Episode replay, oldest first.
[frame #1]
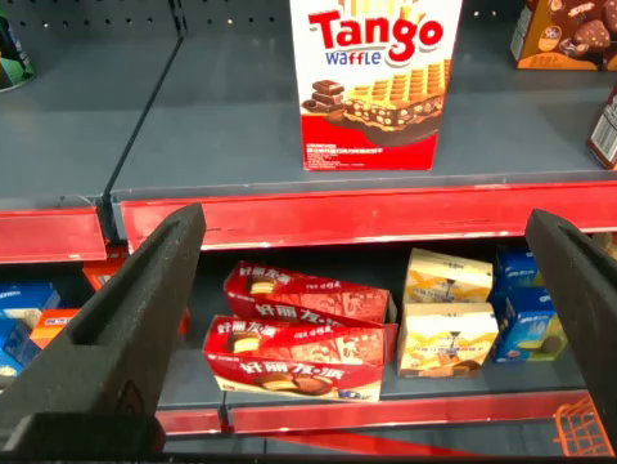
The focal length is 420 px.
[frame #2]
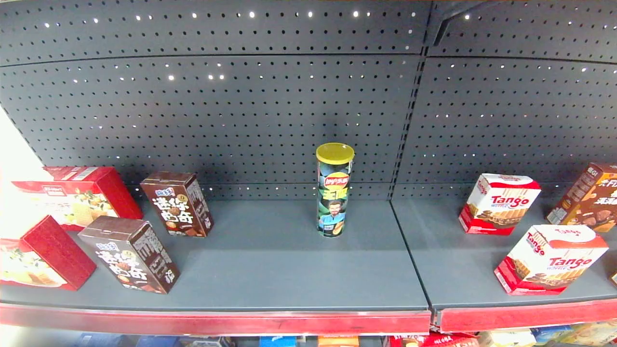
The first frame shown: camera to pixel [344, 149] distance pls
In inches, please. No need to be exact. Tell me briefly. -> Measured from the camera, pixel [344, 149] is 13 inches away.
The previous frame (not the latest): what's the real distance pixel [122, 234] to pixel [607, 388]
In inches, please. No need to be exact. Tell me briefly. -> The vector from pixel [122, 234] to pixel [607, 388] has a length of 14 inches.
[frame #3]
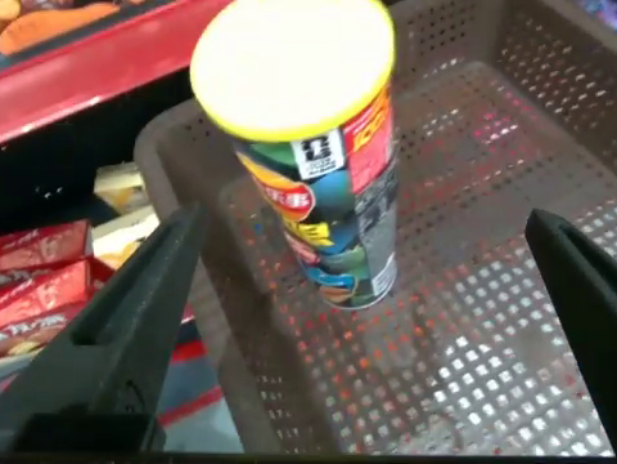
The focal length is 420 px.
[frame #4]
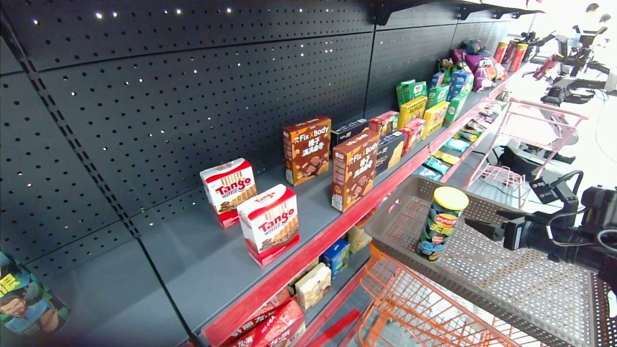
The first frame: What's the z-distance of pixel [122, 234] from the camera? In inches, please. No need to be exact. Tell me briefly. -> Seen from the camera, pixel [122, 234] lies at a depth of 14 inches.
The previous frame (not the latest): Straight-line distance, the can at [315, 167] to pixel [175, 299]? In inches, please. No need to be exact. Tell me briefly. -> The straight-line distance between the can at [315, 167] and pixel [175, 299] is 3 inches.
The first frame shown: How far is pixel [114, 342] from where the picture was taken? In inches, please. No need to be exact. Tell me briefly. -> Pixel [114, 342] has a depth from the camera of 3 inches.
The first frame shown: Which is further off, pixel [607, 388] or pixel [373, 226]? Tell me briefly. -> Between pixel [607, 388] and pixel [373, 226], the object deeper in the scene is pixel [373, 226].
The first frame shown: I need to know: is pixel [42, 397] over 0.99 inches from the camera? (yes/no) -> Yes
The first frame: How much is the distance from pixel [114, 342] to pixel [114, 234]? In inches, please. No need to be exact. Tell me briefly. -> Straight-line distance, pixel [114, 342] to pixel [114, 234]: 13 inches.
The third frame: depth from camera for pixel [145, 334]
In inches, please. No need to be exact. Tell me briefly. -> The range from the camera to pixel [145, 334] is 3 inches.
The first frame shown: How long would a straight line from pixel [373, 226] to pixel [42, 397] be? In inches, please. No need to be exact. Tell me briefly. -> The estimated distance from pixel [42, 397] to pixel [373, 226] is 12 inches.
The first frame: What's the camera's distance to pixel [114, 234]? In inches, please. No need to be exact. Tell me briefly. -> The camera sees pixel [114, 234] at a depth of 14 inches.
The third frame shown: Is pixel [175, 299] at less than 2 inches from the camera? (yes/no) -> No
